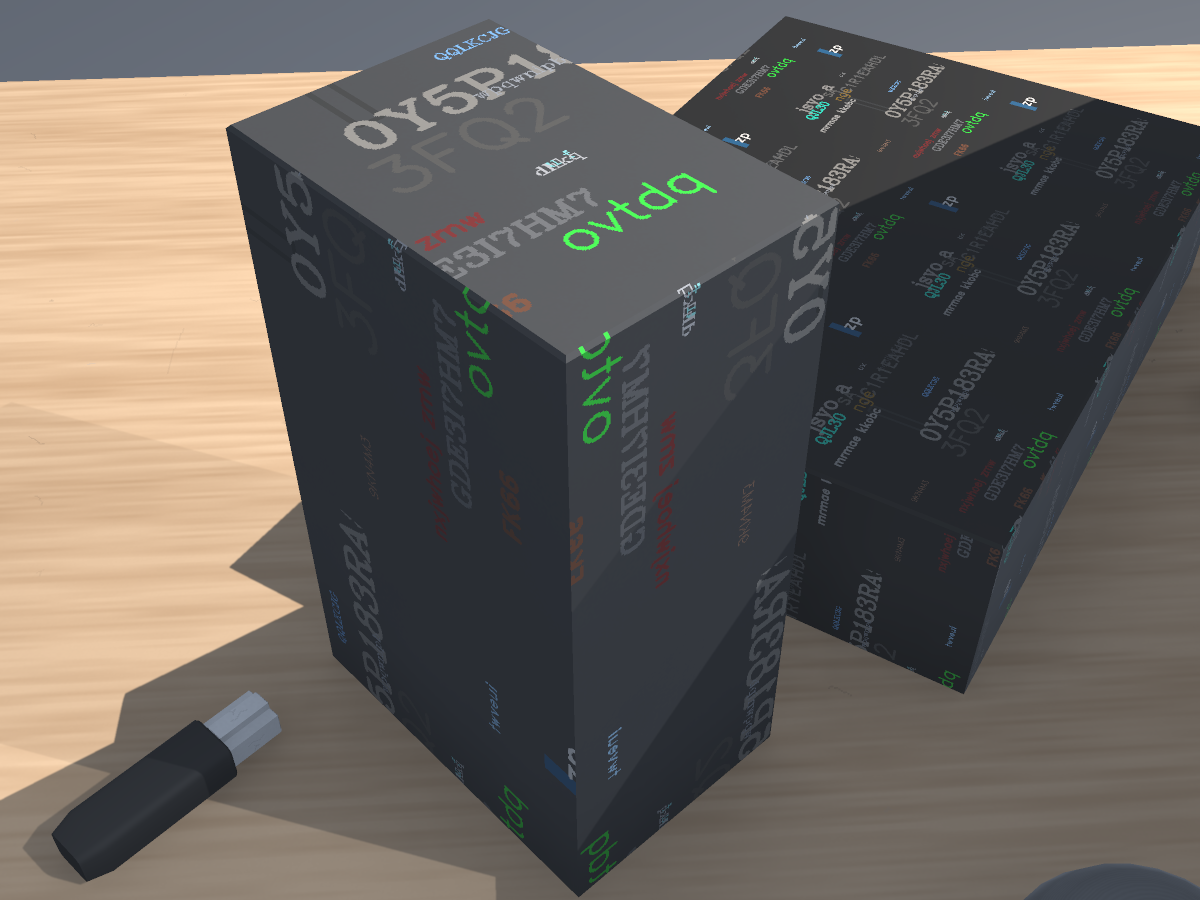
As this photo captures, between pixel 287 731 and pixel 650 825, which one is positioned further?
pixel 287 731

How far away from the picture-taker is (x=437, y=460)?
274 mm

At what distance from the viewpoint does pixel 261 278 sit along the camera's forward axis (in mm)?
296

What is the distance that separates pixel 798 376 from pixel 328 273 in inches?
3.62

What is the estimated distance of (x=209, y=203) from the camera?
0.544m

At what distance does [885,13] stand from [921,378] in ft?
6.688

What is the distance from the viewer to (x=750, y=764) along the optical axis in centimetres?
35.8

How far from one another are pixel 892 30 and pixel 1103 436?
75.51 inches

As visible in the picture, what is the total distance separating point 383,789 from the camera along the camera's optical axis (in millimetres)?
353

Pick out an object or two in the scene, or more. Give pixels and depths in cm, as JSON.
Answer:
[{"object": "box", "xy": [543, 421], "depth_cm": 23.6}]

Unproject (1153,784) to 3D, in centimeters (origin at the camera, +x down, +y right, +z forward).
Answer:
(8.2, 13.6, 35.3)

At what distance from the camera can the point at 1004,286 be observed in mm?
410

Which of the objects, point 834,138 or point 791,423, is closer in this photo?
point 791,423

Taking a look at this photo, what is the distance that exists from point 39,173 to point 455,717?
13.30 inches

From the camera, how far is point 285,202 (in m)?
0.270

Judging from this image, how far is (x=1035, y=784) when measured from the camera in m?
0.353

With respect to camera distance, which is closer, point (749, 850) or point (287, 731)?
point (749, 850)

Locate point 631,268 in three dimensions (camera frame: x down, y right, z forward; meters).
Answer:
(-0.030, 0.005, 0.239)
